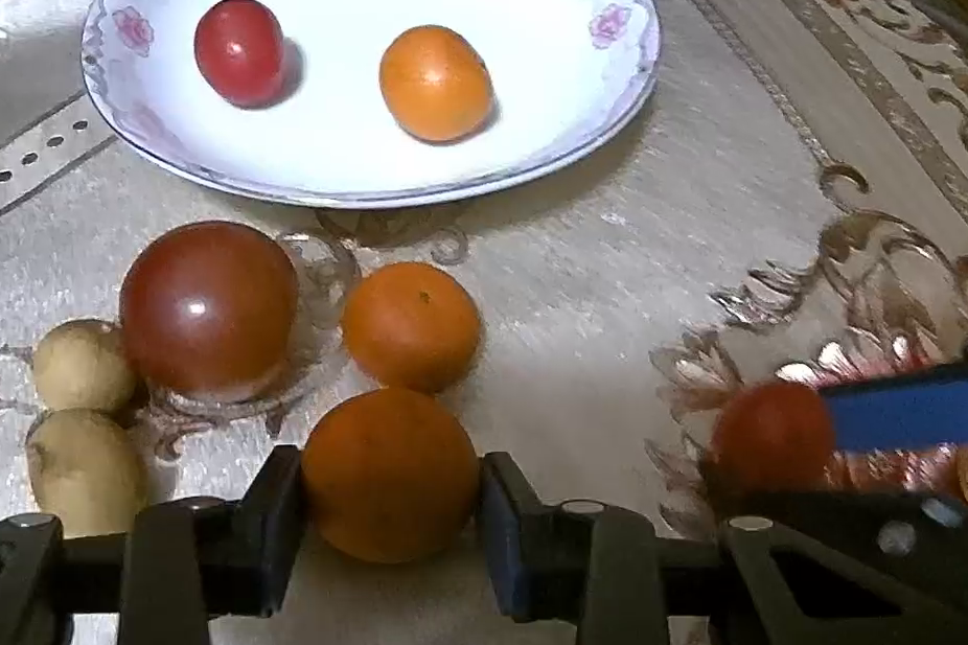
Input: Pretend the robot grabs the large dark tomato seen at 210,309 and brings it to the floral plate seen at 637,64. Does the gripper carry it left or right in the frame?
Output: right
Input: in the picture, is the large dark tomato seen at 210,309 down or up relative to the floral plate seen at 637,64?
Output: down
Input: Is the width of the large dark tomato seen at 210,309 shorter than 3 in? Answer yes or no.
Output: yes
